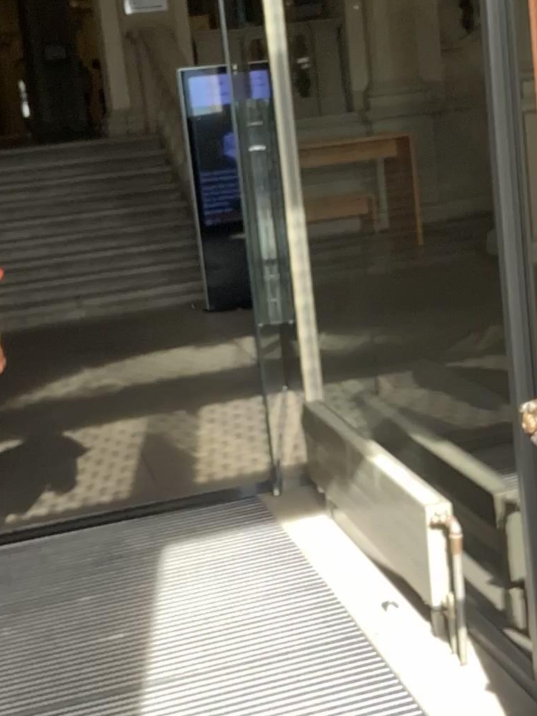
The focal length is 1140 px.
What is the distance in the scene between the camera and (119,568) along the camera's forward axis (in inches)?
155

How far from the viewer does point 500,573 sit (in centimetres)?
332

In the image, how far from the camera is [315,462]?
186 inches

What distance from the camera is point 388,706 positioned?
2.88 m

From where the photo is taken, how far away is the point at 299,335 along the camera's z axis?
14.7ft

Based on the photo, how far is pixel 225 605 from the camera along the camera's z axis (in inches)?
140

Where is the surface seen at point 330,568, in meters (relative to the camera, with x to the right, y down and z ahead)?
(0.20, 0.66, 3.66)

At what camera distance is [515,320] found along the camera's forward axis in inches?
92.7

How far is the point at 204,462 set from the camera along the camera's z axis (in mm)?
4851

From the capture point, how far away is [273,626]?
3378 mm
